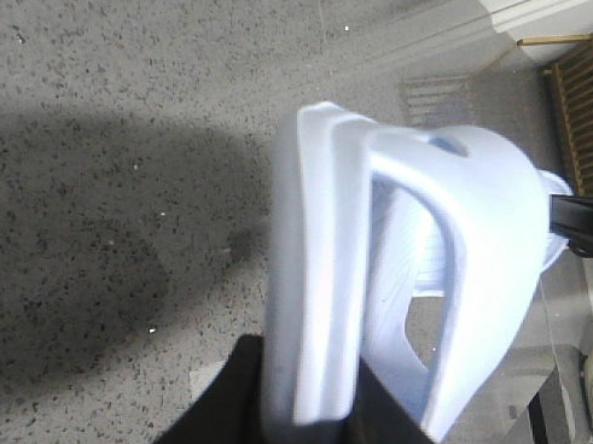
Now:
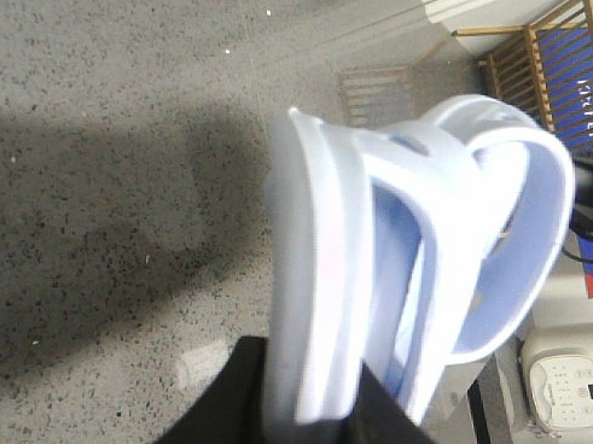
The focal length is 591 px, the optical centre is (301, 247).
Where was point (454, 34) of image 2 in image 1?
[519, 43]
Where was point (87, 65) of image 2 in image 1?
[188, 75]
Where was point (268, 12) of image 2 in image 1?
[346, 28]
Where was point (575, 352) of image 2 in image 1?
out of view
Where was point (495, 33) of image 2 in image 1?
[562, 42]
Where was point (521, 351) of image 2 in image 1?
[583, 366]
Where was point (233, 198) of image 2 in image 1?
hidden
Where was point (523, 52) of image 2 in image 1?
[591, 61]
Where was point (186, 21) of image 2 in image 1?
[271, 33]
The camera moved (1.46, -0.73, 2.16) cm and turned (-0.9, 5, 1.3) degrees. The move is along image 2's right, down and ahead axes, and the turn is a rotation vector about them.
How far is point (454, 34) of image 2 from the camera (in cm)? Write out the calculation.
Match in image 1: (519, 43)
Lens distortion: small
Corrected for the turn = (519, 43) rotated by (0.9, -5, -1.3) degrees = (458, 34)
Parallax in x = 458 − 454 = 4 px, too small to triangulate
Depth by eye ≈ 130.8 cm
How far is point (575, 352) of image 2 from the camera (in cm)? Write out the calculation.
Match in image 1: out of view, so can't triangulate
Depth by eye ≈ 125.2 cm
